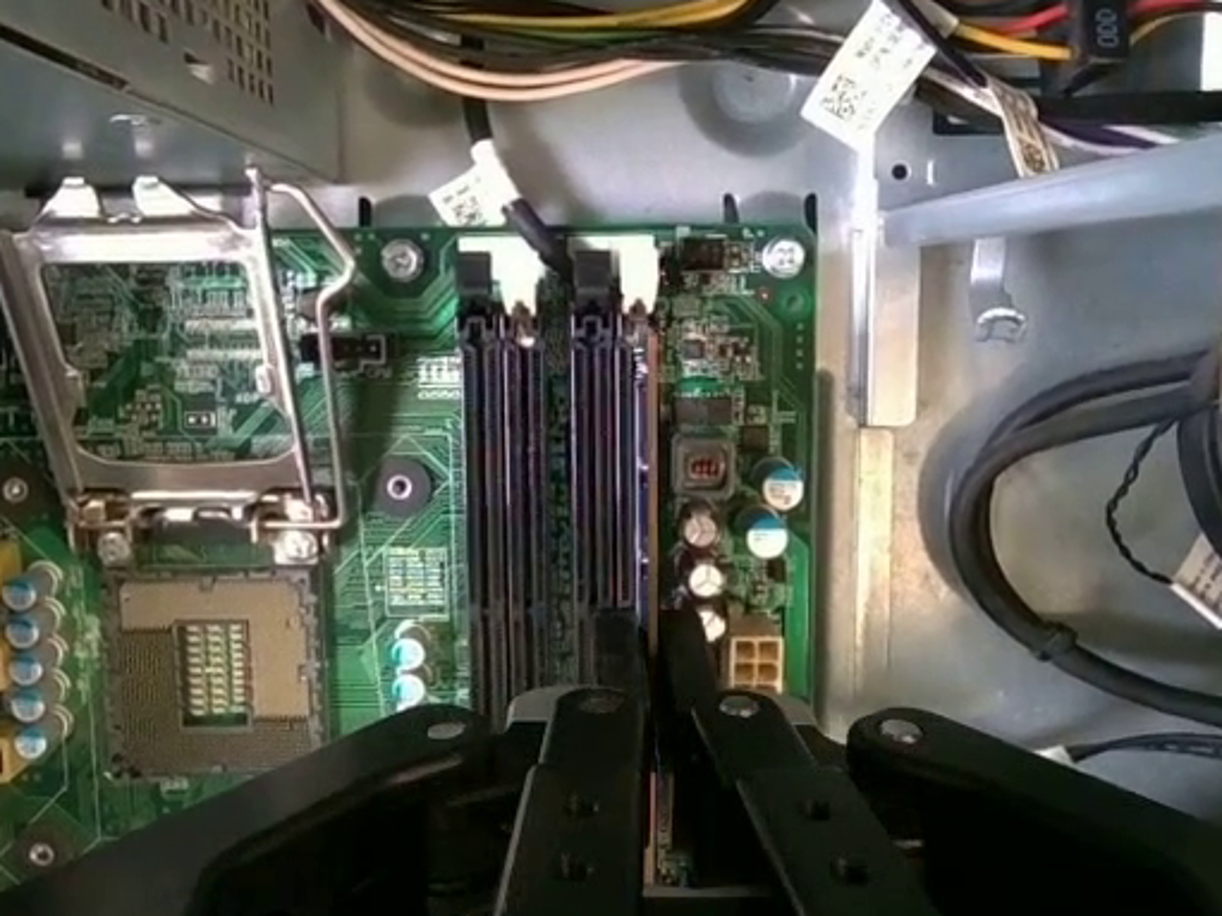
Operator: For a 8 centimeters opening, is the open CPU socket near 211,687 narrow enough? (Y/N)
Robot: Y.
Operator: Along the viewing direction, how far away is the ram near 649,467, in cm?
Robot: 16.4 centimeters.
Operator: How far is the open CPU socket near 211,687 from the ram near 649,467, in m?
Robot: 0.099 meters.
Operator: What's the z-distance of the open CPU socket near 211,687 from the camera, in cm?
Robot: 18.6 centimeters.
